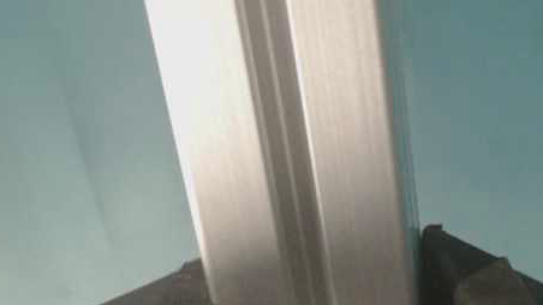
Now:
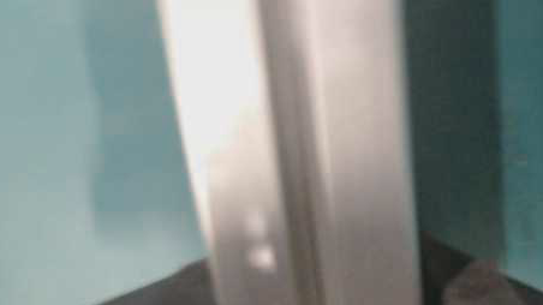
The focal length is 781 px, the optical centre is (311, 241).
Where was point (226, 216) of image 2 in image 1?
moved
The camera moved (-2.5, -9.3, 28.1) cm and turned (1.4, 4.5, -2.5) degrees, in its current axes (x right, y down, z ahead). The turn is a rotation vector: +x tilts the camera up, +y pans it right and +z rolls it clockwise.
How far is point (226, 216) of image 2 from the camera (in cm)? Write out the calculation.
Same point in image 1: it moved, so can't triangulate
Depth by eye: about 11.1 cm
